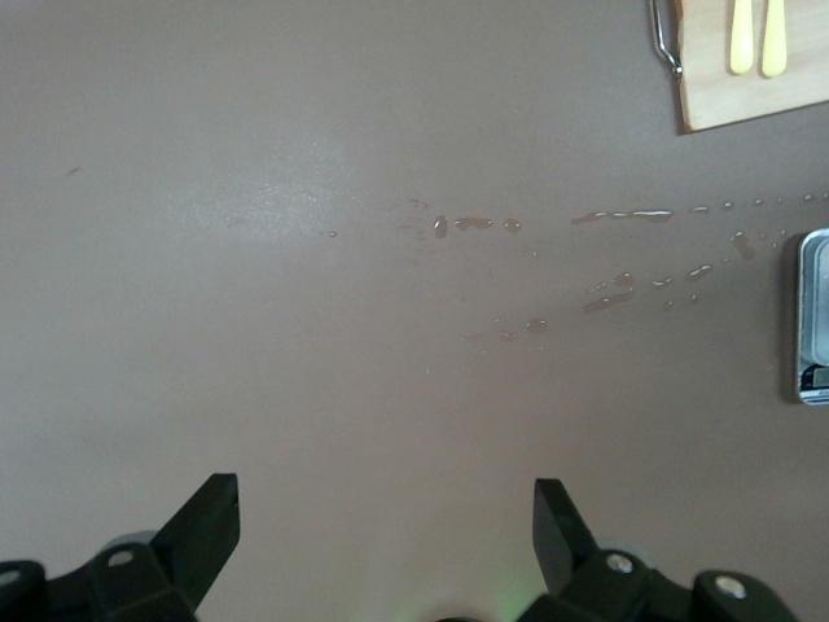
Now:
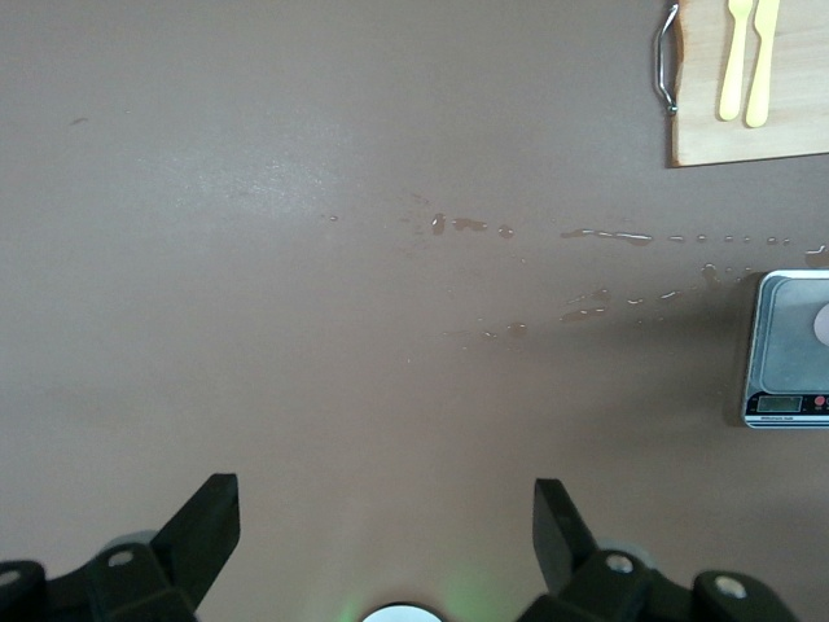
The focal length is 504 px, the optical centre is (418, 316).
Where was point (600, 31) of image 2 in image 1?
[588, 0]
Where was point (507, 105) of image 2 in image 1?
[497, 93]
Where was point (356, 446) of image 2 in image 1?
[385, 463]
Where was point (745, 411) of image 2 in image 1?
[799, 387]
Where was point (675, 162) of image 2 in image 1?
[687, 127]
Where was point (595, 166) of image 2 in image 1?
[600, 144]
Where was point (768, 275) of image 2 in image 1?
[808, 236]
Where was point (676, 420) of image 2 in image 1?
[722, 404]
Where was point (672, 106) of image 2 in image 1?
[677, 68]
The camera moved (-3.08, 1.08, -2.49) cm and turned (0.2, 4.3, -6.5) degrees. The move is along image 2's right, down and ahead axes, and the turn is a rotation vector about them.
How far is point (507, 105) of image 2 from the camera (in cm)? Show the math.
Match in image 1: (497, 93)
Lens distortion: small
With the camera's turn undone = (497, 93) rotated by (-0.2, -4.3, 6.5) degrees = (483, 106)
Parallax in x = 483 − 507 = -24 px
Pixels from centre = 483 − 418 = 65 px
Depth = (focal length × move right − pixels from centre × move ahead) ÷ parallax = (504 × (-3.08) − 65 × (-2.49)) ÷ (-24) = (-1552.32 − (-161.85)) ÷ (-24) = -1390.47 ÷ (-24) = 57.9 cm
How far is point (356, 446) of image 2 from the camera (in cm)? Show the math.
Match in image 1: (385, 463)
Lens distortion: small
With the camera's turn undone = (385, 463) rotated by (-0.2, -4.3, 6.5) degrees = (330, 459)
Parallax in x = 330 − 356 = -26 px
Pixels from centre = 330 − 418 = -88 px
Depth = (focal length × move right − pixels from centre × move ahead) ÷ parallax = (504 × (-3.08) − (-88) × (-2.49)) ÷ (-26) = (-1552.32 − 219.12) ÷ (-26) = -1771.44 ÷ (-26) = 68.1 cm
